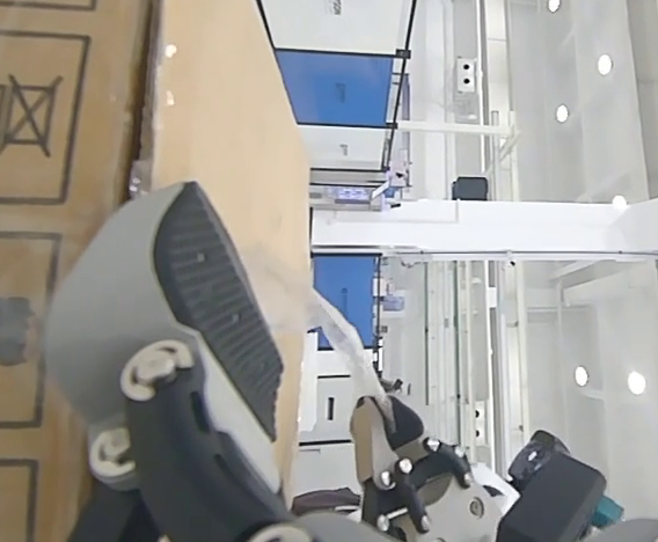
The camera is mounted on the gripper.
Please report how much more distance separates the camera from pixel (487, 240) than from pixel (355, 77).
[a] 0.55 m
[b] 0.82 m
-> b
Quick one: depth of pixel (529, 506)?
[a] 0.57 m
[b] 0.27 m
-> b
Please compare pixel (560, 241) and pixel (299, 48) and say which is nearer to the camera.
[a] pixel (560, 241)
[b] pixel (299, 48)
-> b
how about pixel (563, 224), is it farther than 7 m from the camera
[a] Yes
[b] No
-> b
